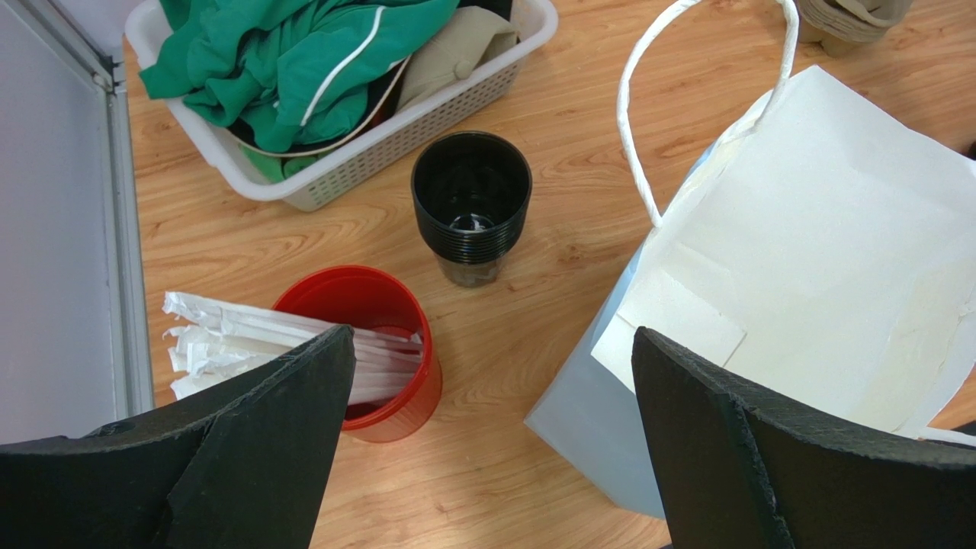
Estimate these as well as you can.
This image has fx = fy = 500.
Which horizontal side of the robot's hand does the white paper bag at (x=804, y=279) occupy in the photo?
right

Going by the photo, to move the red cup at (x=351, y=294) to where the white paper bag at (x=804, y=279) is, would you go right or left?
right

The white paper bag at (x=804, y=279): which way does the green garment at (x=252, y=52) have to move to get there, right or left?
right

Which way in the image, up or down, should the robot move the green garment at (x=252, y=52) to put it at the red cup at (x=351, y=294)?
down

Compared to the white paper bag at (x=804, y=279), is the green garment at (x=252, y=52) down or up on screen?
up

